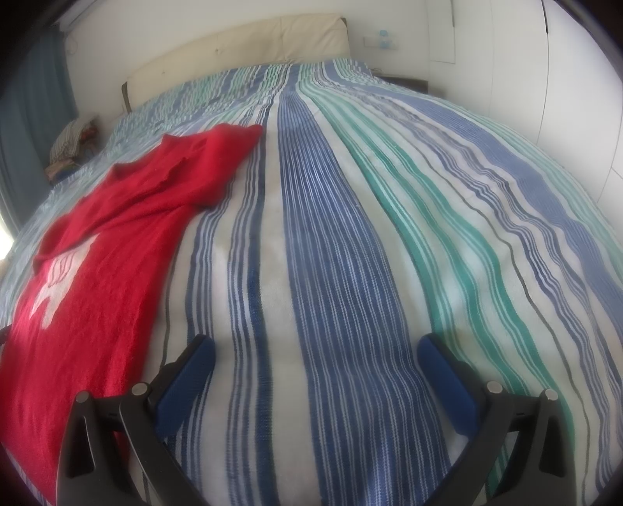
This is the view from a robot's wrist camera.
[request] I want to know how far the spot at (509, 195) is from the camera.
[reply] 5.9 in
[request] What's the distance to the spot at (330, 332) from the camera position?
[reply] 3.9 in
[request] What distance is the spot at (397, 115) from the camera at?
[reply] 11.0 in
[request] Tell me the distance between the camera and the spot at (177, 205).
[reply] 6.8 in
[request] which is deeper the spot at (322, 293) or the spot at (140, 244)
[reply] the spot at (140, 244)
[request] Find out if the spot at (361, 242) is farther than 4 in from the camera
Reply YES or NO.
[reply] YES
